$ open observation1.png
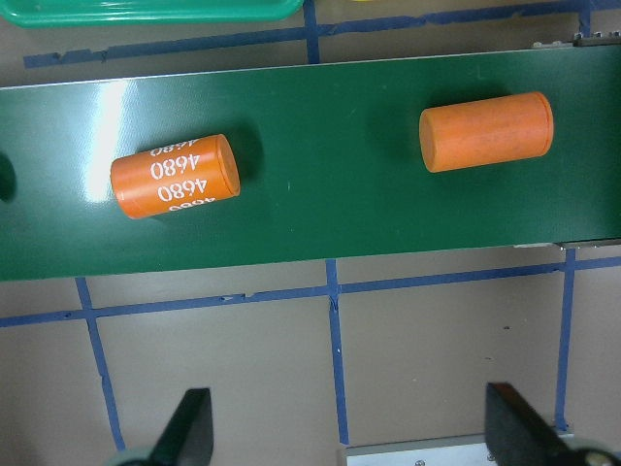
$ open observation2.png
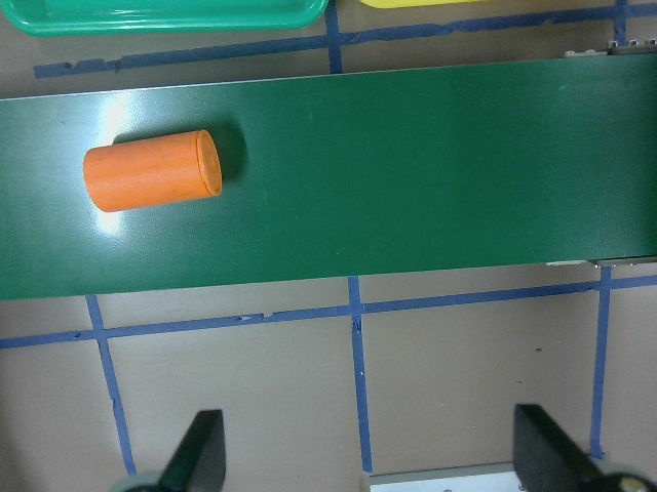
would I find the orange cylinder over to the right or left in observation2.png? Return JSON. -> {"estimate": "left"}
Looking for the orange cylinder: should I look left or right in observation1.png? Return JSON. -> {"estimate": "right"}
